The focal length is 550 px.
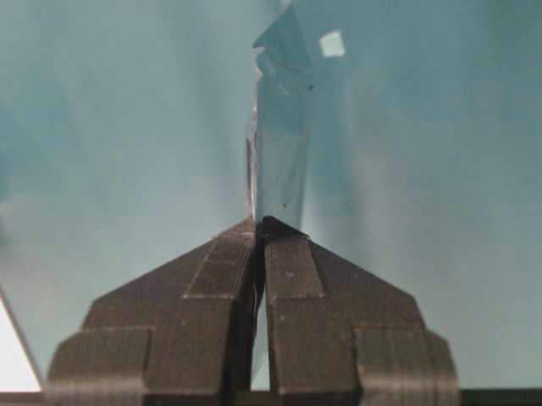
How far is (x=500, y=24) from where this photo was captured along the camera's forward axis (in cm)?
29.8

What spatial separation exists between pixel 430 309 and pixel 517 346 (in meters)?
0.063

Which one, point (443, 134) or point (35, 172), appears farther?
point (35, 172)

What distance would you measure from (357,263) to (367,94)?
11.5cm

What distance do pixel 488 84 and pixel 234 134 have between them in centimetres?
15.6

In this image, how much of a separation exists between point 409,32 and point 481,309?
18.7cm

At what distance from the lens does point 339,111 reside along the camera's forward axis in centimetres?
33.7

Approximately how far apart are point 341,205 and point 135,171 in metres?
0.147

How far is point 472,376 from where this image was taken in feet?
1.279

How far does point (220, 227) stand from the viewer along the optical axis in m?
0.389

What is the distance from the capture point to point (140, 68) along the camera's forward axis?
0.358 m

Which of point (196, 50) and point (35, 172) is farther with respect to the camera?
point (35, 172)

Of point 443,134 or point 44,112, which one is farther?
point 44,112

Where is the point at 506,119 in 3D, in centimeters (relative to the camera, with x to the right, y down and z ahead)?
(13.8, -5.3, 31.6)

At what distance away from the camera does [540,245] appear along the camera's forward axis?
1.119ft

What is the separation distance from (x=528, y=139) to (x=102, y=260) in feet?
1.013

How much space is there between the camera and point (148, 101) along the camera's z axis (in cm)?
36.6

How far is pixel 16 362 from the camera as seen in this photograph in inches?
19.30

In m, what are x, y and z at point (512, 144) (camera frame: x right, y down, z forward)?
(0.143, -0.039, 0.321)

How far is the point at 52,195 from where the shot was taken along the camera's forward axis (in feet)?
1.354

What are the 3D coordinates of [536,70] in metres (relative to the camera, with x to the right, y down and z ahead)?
(0.148, -0.078, 0.303)
